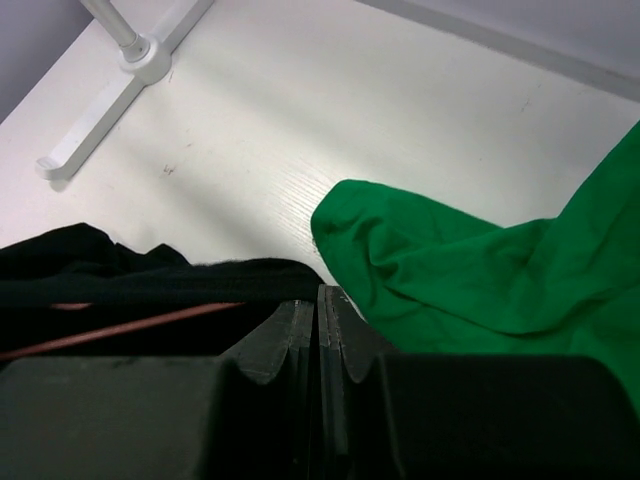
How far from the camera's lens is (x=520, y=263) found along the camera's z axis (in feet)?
0.983

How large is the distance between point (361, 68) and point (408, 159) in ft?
0.403

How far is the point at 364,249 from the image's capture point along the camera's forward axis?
331 mm

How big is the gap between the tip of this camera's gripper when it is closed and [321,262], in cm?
21.3

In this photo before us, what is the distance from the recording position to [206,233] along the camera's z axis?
401mm

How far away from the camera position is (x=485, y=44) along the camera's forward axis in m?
0.398

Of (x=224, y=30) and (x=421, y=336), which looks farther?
(x=224, y=30)

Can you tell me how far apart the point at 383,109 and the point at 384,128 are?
0.074 ft

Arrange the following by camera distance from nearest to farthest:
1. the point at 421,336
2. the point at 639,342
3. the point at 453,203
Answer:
1. the point at 639,342
2. the point at 421,336
3. the point at 453,203

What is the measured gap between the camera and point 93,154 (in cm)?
47.4

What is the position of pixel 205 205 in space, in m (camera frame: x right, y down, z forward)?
(-0.116, -0.034, 0.412)

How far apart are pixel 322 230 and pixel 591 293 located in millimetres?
207

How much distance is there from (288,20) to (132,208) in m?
0.286

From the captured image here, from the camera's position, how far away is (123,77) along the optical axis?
1.558ft

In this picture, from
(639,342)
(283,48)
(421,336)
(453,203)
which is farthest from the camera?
(283,48)

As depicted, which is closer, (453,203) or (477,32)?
(453,203)

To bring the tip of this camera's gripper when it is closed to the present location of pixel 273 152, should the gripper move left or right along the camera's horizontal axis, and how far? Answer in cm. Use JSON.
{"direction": "left", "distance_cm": 4.5}

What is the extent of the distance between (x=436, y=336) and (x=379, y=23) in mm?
340

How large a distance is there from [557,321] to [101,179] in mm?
476

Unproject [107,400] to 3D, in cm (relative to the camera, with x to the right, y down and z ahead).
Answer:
(-1.7, 1.3, 3.1)

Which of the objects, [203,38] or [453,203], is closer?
[453,203]

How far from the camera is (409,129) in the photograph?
0.384 m

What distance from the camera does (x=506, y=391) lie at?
0.031 meters

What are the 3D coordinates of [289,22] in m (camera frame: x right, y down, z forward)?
(-0.032, -0.257, 0.466)

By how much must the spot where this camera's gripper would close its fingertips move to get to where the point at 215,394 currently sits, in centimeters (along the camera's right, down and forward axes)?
(-1.0, -0.5, -11.0)

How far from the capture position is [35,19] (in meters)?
0.539

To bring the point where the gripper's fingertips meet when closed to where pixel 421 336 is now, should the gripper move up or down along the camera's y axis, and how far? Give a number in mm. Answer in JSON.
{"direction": "down", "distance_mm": 57}
